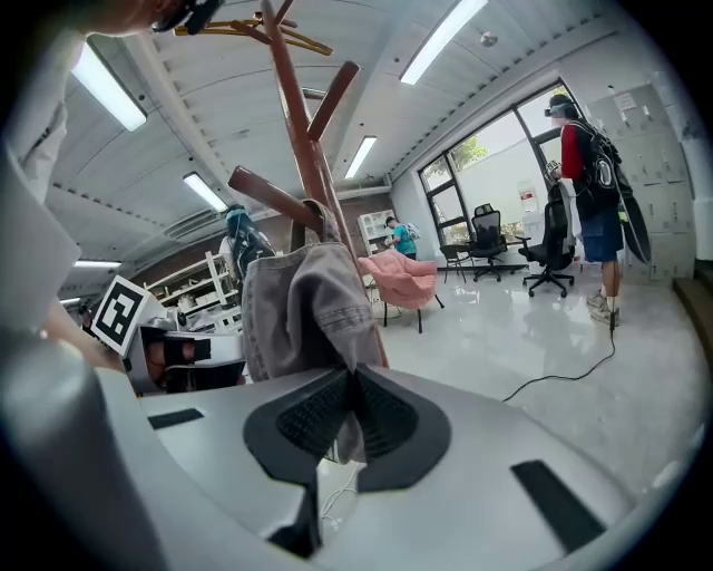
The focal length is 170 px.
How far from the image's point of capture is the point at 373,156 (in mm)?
3129

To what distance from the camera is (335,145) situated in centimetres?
242.7

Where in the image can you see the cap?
[300, 308]

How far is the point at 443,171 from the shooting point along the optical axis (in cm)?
306.5

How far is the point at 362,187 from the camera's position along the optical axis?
4.134 meters

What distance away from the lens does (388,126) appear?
2.212 metres

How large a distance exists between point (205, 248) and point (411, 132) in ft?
16.862

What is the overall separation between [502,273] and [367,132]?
3249 mm

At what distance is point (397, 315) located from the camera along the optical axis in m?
2.169

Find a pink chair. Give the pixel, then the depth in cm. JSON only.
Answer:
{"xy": [402, 281], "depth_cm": 154.7}

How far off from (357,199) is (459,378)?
448.1cm

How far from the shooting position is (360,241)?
168.08 inches

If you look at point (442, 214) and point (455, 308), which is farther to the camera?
point (442, 214)

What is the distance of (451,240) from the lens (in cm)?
366.6

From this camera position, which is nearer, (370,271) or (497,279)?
(370,271)

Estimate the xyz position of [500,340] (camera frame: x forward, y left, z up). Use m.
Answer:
(1.013, -1.094, -0.454)

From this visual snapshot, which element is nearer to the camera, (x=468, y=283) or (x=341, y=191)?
(x=468, y=283)

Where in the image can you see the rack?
(300, 122)

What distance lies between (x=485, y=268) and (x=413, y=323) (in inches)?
77.47

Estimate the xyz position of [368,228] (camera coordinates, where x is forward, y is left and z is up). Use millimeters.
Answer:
(4213, -275, 1374)
